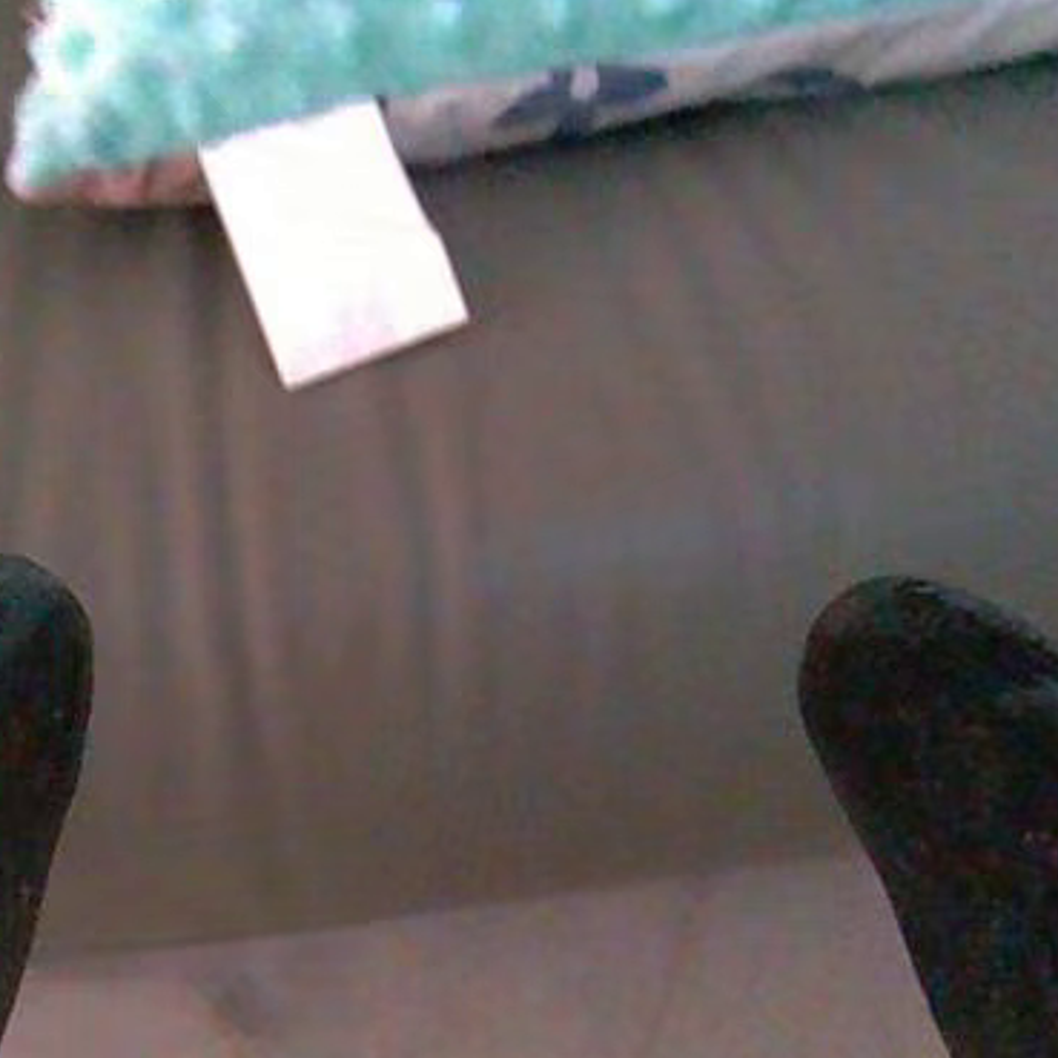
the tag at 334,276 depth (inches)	11.0
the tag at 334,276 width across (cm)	4.6
